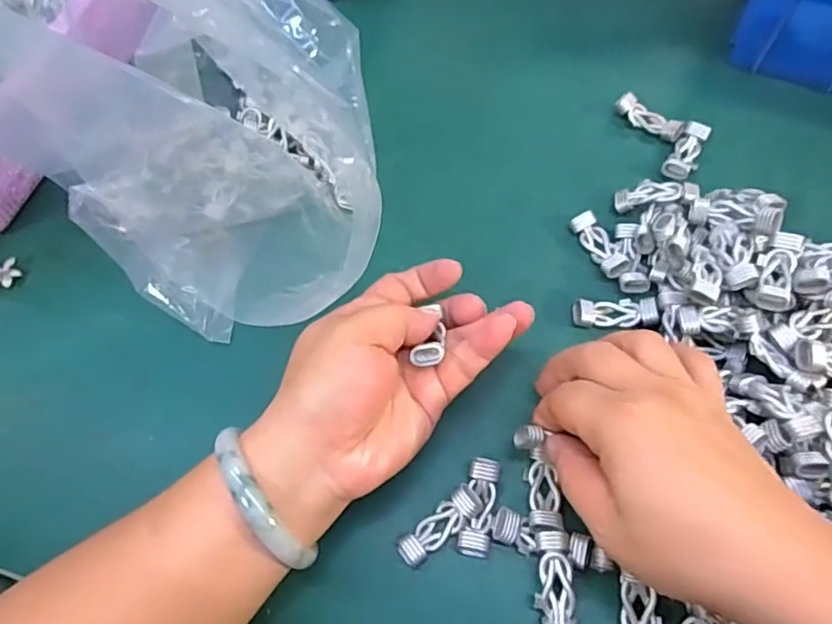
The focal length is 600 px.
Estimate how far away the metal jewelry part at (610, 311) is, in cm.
32.9
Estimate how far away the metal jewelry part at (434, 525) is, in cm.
28.8
